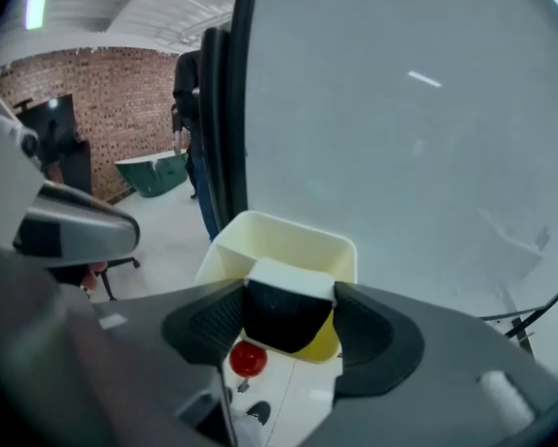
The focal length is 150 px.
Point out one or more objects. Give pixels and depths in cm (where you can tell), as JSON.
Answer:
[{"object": "eraser", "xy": [287, 308]}, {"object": "pale yellow whiteboard box", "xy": [291, 240], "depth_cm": 14.8}]

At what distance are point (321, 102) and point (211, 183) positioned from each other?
0.383 ft

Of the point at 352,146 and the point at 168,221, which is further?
the point at 168,221

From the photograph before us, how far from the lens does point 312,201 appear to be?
123mm

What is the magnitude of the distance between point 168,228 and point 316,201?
5.864 feet

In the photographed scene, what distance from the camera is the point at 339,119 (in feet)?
0.263

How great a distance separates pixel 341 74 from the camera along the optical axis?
63mm

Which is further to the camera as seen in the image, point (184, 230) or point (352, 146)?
point (184, 230)

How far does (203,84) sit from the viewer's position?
0.084 metres

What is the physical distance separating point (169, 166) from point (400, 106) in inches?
104.17

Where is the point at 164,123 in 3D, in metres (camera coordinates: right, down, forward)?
(-2.079, -1.707, 2.023)

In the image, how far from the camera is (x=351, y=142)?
3.37 inches

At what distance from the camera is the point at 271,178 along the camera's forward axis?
0.124 metres

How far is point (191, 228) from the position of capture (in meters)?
1.461

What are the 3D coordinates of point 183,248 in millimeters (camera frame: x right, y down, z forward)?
(-863, 234, 1270)

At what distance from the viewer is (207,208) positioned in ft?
3.169

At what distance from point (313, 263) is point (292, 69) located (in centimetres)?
16.5

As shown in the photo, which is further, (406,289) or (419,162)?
(406,289)
